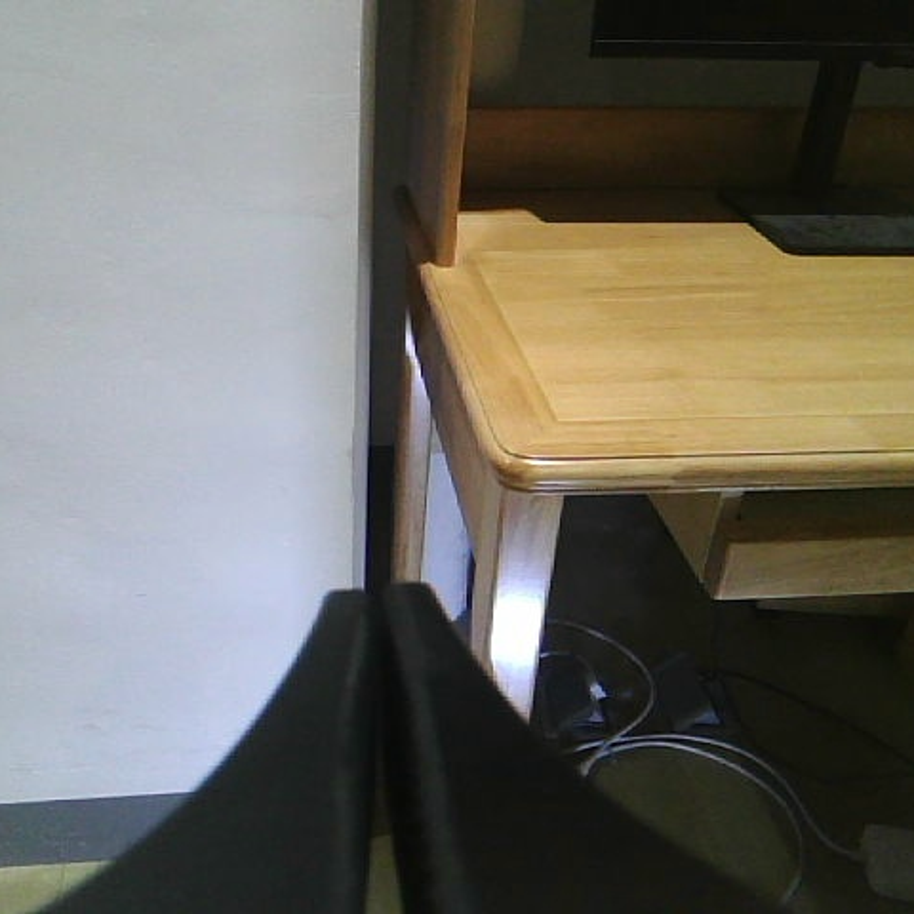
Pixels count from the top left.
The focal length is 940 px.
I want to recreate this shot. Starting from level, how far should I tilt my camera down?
33 deg
